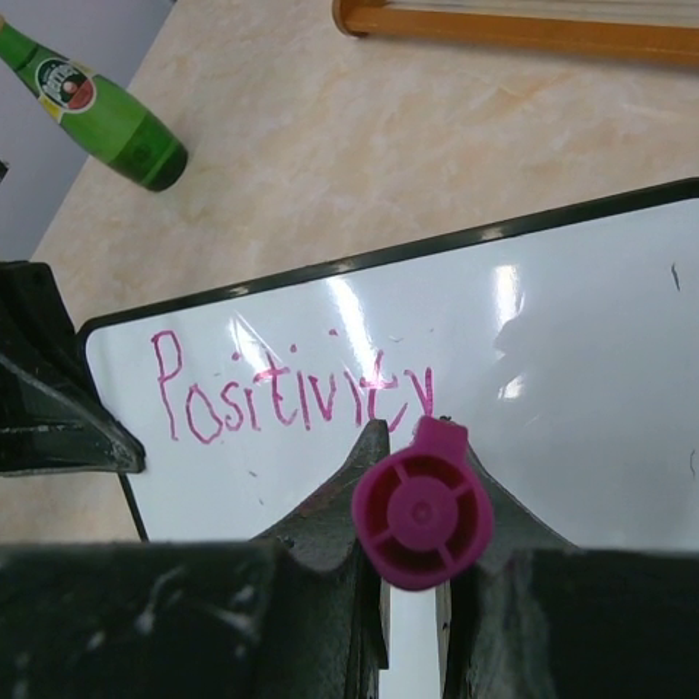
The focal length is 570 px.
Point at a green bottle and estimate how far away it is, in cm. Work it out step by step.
Location: (92, 108)
Endpoints: (56, 119), (91, 72)
Span in pixels = sqrt((91 - 56)^2 + (119 - 72)^2) = 59 px
Physical span ≈ 5.1 cm
Depth = focal length * physical span / span in pixels = 570 * 5.1 / 59 = 49.3 cm
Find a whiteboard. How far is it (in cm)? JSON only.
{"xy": [603, 341], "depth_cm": 17.4}
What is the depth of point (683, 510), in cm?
17.7
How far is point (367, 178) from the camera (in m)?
0.442
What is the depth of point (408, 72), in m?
0.469
